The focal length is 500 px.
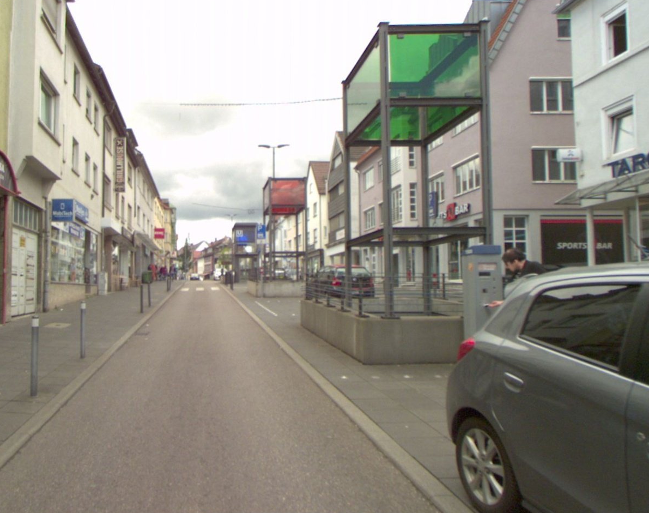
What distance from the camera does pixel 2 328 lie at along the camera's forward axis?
32.1ft

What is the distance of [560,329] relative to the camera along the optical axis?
2.83 m

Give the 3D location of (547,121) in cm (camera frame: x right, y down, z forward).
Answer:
(897, -571, 2434)

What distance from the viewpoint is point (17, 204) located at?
1124cm

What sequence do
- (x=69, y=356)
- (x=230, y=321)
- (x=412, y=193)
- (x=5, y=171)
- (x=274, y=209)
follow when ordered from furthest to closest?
(x=412, y=193), (x=274, y=209), (x=230, y=321), (x=5, y=171), (x=69, y=356)

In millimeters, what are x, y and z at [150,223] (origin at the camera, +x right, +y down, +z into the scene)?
(-16421, -3161, 44055)

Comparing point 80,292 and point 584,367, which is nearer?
point 584,367

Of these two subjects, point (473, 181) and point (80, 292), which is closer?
point (80, 292)

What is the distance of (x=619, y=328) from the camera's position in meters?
2.50

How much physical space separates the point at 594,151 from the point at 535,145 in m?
5.94

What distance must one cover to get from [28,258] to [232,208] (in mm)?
42056

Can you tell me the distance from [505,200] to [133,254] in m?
22.6

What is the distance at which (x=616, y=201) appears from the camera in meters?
17.5

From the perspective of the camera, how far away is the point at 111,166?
2368cm

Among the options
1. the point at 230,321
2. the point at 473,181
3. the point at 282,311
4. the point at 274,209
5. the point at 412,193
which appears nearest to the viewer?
the point at 230,321

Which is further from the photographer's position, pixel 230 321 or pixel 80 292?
pixel 80 292

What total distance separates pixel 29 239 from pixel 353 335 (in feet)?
31.8

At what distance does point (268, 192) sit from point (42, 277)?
43.8ft

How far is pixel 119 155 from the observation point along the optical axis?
82.2ft

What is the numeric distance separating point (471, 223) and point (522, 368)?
2322 cm

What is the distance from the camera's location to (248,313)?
15949mm

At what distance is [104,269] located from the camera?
70.5 feet

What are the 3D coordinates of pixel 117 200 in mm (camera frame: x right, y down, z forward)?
(-11918, -3264, 26698)
